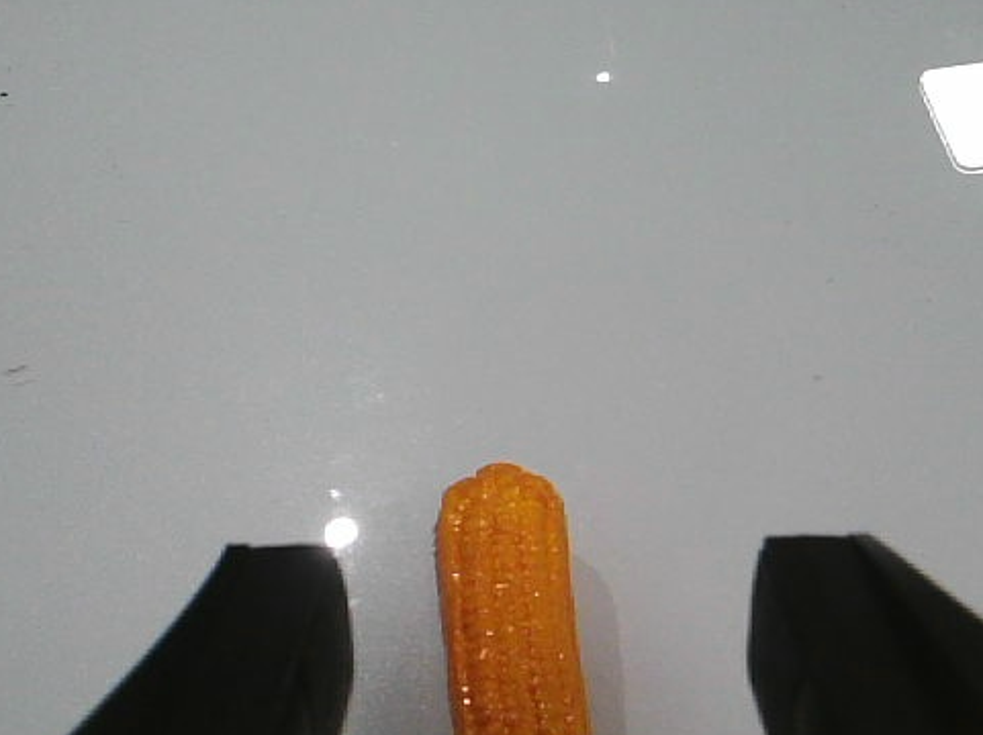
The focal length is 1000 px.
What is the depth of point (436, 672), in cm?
34.9
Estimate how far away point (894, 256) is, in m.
0.440
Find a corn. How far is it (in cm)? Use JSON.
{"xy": [520, 709], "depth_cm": 29.5}
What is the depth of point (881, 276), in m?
0.433
